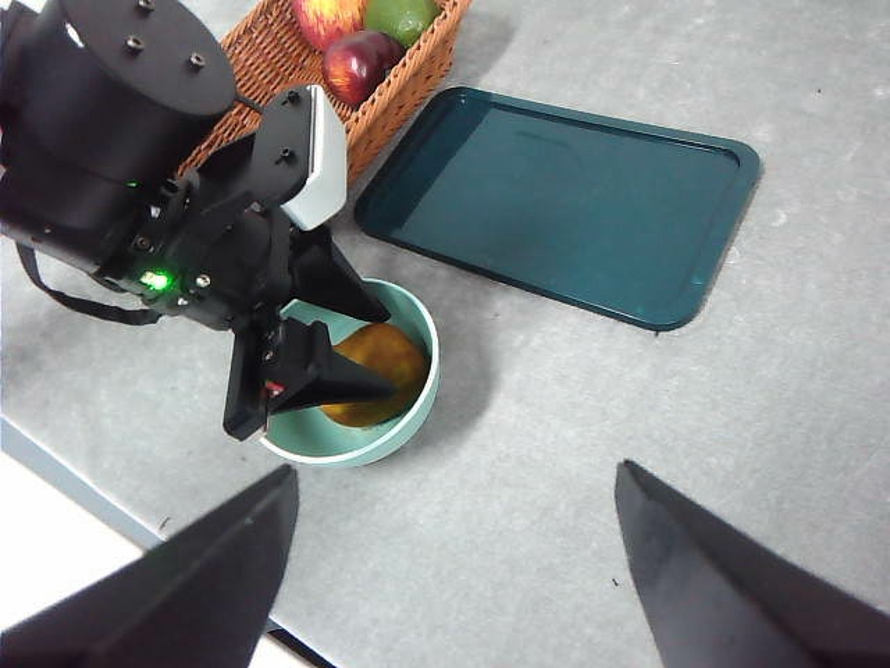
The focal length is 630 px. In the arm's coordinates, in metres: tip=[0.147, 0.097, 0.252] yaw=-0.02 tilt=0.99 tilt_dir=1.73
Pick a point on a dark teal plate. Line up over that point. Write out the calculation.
Dark teal plate: at (555, 194)
Going straight down, the gripper lands at: (573, 653)
Offset right in the picture ≈ 0.017 m, ignoring height (the point only appears left of the landing spot because of the viewpoint)
Offset up in the picture ≈ 0.297 m
Picture right, in the arm's axes = (cos(yaw), sin(yaw)) = (cos(-0.02), sin(-0.02)) = (1.000, -0.020)
Picture up, in the arm's axes = (-sin(yaw), cos(yaw)) = (0.020, 1.000)
Move = offset right × picture right + offset up × picture up = 0.017 × (1.000, -0.020) + 0.297 × (0.020, 1.000) = (0.023, 0.297) m
Goal = tip + move = (0.147, 0.097) + (0.023, 0.297) = (0.170, 0.394) m
Distance to move = √(0.023² + 0.297²) = 0.298 m
Already lined up (within 0.02 m)? 0.298 ≥ 0.02, so no
